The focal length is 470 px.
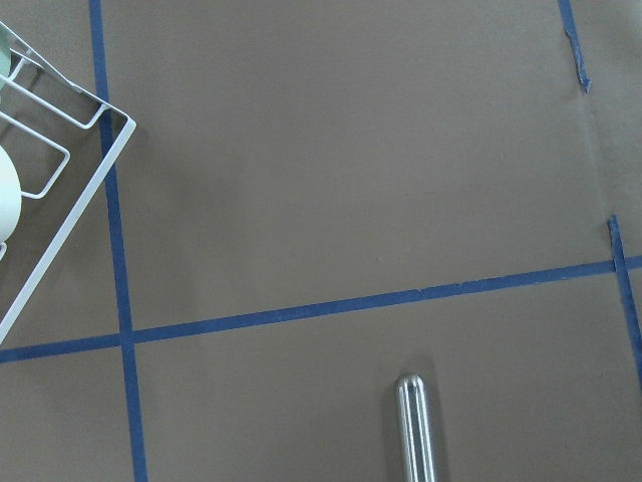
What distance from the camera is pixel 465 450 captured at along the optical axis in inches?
14.24

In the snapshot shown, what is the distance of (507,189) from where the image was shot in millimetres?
384

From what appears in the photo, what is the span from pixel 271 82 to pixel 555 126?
0.241m

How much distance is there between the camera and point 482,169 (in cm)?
38.6

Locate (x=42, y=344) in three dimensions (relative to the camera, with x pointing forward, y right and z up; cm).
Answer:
(36.5, -21.9, -7.9)

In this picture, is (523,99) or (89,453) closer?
(89,453)

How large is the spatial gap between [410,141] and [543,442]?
0.856 feet

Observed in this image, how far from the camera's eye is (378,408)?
0.364 m

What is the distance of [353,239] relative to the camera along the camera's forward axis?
37.8 cm

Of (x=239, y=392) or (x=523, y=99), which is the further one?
(x=523, y=99)

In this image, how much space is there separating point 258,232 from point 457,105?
0.647ft

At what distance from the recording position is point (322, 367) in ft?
1.204

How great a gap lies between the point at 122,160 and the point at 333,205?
6.95 inches

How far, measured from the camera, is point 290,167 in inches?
15.11

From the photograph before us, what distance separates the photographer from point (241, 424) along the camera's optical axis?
1.185ft

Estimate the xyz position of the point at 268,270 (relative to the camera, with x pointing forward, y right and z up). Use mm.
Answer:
(375, -43, -22)

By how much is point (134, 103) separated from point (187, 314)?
18.0 centimetres

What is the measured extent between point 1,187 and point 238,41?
0.714ft

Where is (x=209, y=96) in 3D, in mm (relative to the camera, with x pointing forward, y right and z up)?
(389, -94, 122)

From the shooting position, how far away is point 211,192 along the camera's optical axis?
1.248 ft
